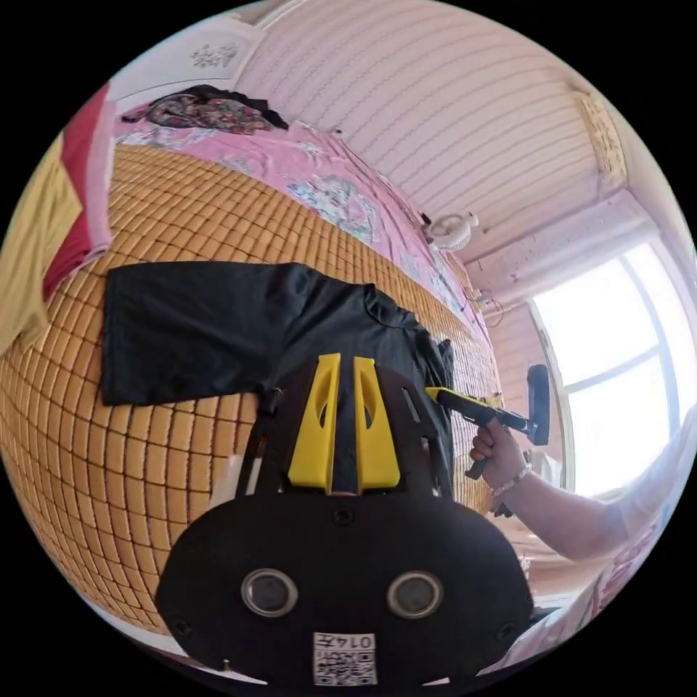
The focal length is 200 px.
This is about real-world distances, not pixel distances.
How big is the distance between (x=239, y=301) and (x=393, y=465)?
0.914ft

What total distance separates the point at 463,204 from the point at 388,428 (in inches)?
80.93

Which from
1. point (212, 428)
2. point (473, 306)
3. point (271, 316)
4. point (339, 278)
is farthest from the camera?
point (473, 306)

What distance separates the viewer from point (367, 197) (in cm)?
72.5

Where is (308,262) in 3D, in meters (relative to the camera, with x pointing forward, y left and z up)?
(0.375, 0.084, 0.182)

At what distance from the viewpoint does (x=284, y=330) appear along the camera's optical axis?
288 millimetres

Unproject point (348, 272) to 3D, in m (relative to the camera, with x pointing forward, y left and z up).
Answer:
(0.445, 0.008, 0.187)

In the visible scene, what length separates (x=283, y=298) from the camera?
0.983 feet

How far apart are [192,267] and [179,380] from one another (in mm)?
157

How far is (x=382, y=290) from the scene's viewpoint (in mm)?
507

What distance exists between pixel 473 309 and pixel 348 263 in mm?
1044

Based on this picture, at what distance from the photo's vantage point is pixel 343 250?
1.533 feet

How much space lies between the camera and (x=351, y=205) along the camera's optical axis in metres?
0.599

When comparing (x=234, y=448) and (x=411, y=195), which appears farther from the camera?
(x=411, y=195)

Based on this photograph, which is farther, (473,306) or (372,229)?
(473,306)

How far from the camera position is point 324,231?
0.449 m

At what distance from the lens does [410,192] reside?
131.2 cm

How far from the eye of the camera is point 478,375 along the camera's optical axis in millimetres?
830

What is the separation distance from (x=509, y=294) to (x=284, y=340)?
6.548 feet

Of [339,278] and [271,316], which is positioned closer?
[271,316]

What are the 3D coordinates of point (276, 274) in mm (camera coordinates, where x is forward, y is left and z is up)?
(306, 123, 132)

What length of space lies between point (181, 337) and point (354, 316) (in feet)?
0.969

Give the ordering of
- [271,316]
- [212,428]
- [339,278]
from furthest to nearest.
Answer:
[339,278], [271,316], [212,428]
